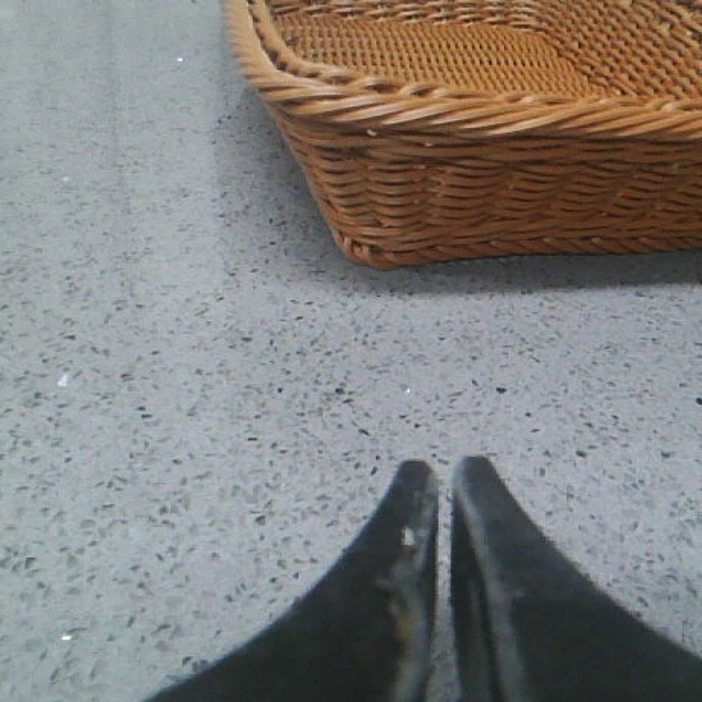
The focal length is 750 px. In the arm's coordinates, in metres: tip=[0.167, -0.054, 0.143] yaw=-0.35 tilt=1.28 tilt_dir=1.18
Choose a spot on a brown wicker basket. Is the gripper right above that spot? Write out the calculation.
Brown wicker basket: pixel (565, 169)
Spot straight below the gripper: (408, 674)
Offset right in the image ≈ 0.037 m
Offset up in the image ≈ 0.138 m
Image right, in the arm's axes = (cos(yaw), sin(yaw)) = (cos(-0.35), sin(-0.35)) = (0.939, -0.343)
Image up, in the arm's axes = (-sin(yaw), cos(yaw)) = (0.343, 0.939)
Move = offset right × image right + offset up × image up = 0.037 × (0.939, -0.343) + 0.138 × (0.343, 0.939) = (0.082, 0.117) m
Goal = tip + move = (0.167, -0.054) + (0.082, 0.117) = (0.249, 0.063) m
Length of the move = √(0.082² + 0.117²) = 0.143 m
Lined up (within 0.02 m)? 0.143 ≥ 0.02, so no
